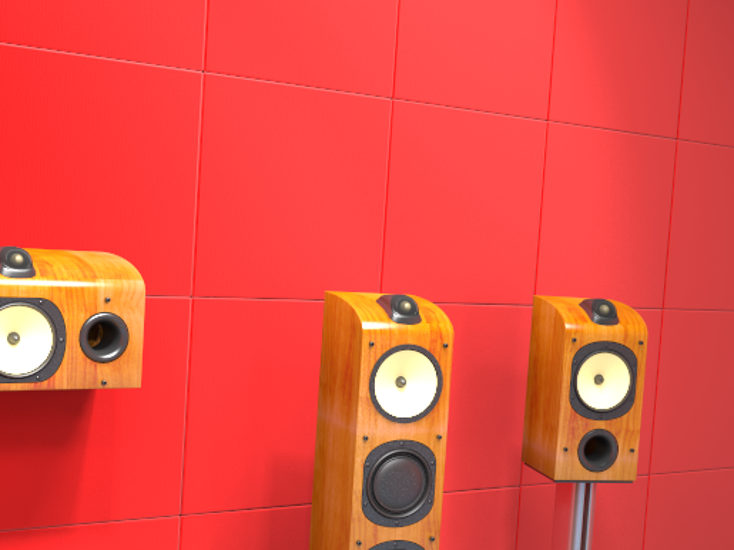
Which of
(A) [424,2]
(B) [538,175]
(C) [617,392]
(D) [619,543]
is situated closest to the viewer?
(C) [617,392]

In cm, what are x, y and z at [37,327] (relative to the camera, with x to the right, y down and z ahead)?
(-62, 10, 247)

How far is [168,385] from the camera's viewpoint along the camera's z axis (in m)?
2.86

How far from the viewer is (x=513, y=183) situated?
3.35 meters

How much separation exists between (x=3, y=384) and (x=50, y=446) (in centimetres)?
33

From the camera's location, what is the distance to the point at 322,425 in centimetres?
271

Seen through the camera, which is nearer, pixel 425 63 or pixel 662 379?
pixel 425 63

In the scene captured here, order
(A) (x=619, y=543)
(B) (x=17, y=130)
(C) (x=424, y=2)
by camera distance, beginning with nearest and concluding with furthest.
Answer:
1. (B) (x=17, y=130)
2. (C) (x=424, y=2)
3. (A) (x=619, y=543)

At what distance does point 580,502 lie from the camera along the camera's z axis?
2884 mm

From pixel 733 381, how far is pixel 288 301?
161cm

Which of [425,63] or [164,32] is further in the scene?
[425,63]

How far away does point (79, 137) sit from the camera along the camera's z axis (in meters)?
2.72

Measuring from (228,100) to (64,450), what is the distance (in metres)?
0.85

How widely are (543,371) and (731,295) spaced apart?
118 cm

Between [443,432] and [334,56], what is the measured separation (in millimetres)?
973

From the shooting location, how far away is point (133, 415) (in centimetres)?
282

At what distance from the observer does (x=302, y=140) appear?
3003 millimetres

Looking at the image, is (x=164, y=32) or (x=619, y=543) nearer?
(x=164, y=32)

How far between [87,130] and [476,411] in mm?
1253

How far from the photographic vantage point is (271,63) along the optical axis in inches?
116

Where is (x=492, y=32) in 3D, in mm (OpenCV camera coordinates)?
(325, -625, 3277)

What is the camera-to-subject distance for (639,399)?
2.85m

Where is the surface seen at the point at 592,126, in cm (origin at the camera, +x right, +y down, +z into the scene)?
(62, -41, 348)
